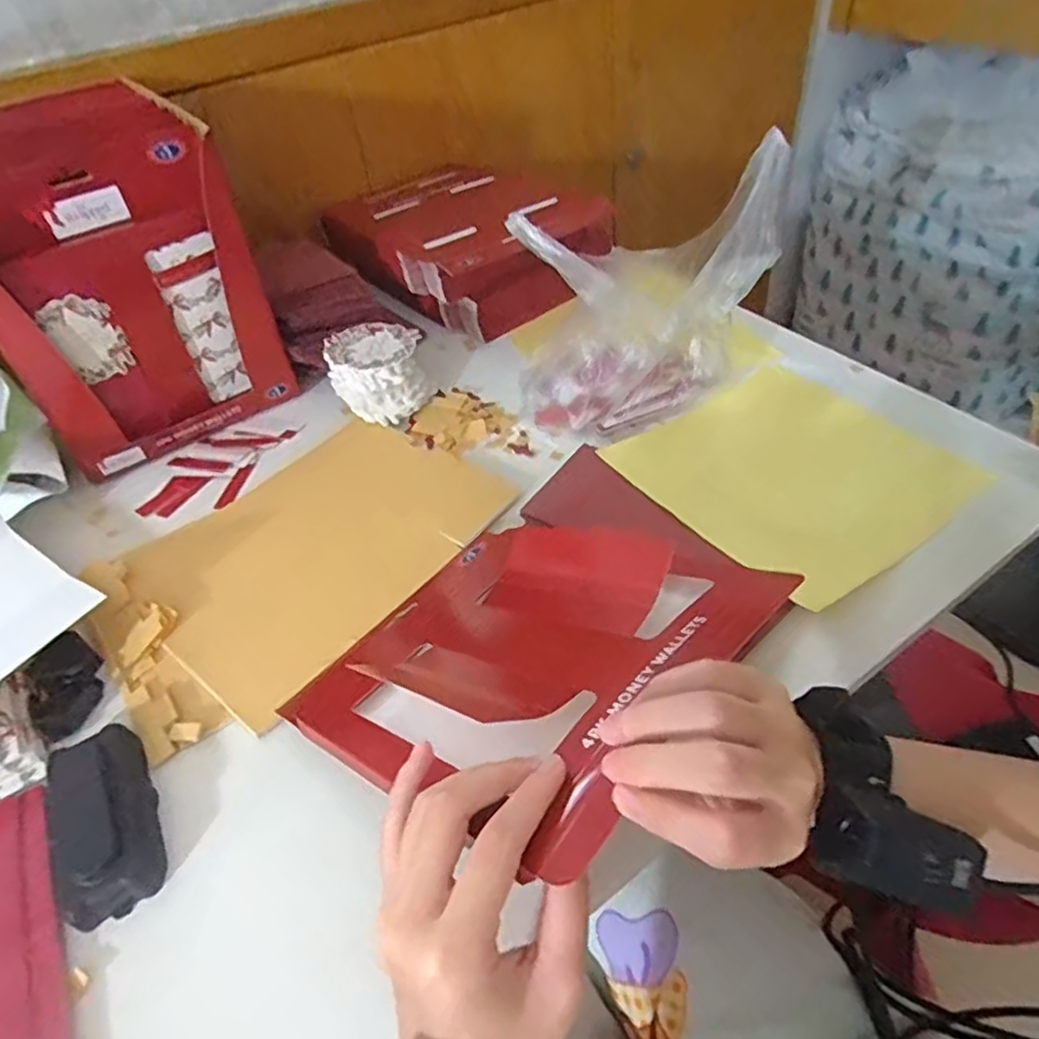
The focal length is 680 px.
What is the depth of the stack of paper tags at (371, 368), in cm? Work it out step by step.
Edge pixels: (327, 376), (427, 376)
Actual size ≈ 9.2 cm
Size in pixels = 427 - 327 = 100 px
Depth = focal length · actual size / size in pixels = 680 · 9.2 / 100 = 62.6 cm
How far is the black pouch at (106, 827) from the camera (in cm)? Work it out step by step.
Edge pixels: (93, 734), (119, 918)
Actual size ≈ 10.6 cm
Size in pixels = √((119 - 93)² + (918 - 734)²) = 186 px
Depth = focal length · actual size / size in pixels = 680 · 10.6 / 186 = 38.8 cm
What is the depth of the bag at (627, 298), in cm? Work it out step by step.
Edge pixels: (778, 129), (537, 425)
Actual size ≈ 31.2 cm
Size in pixels = √((778 - 537)² + (425 - 129)²) = 382 px
Depth = focal length · actual size / size in pixels = 680 · 31.2 / 382 = 55.5 cm
